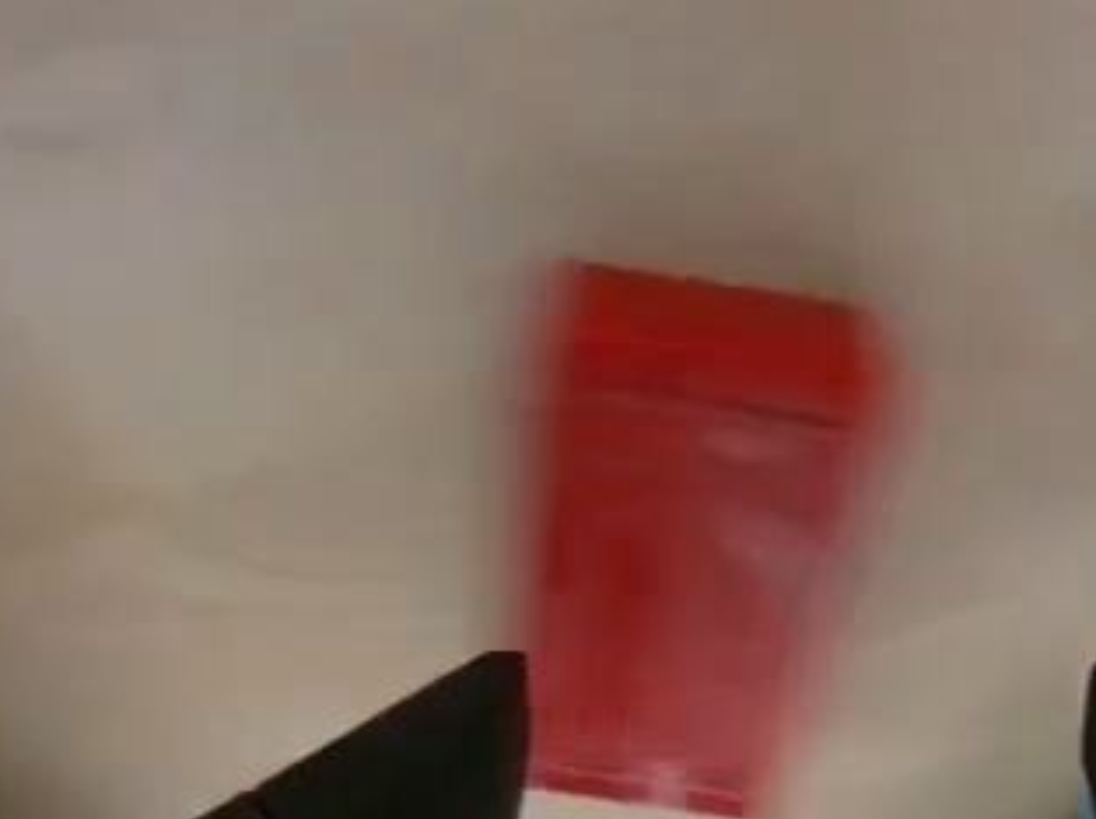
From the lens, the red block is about 4 inches away.
